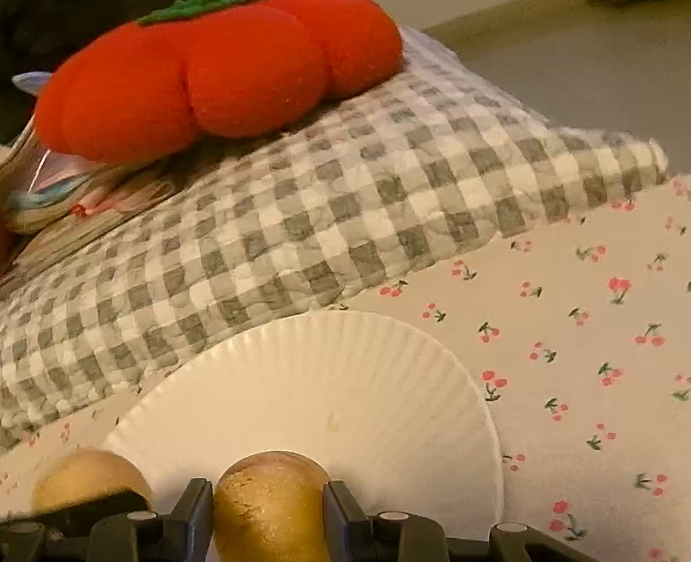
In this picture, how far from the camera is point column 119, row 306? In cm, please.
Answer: about 34.9 cm
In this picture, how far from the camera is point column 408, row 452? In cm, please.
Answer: about 19.5 cm
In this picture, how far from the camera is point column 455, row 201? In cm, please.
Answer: about 30.9 cm
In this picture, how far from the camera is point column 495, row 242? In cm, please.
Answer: about 30.3 cm
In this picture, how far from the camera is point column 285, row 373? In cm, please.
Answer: about 25.2 cm
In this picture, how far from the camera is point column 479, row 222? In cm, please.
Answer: about 31.0 cm
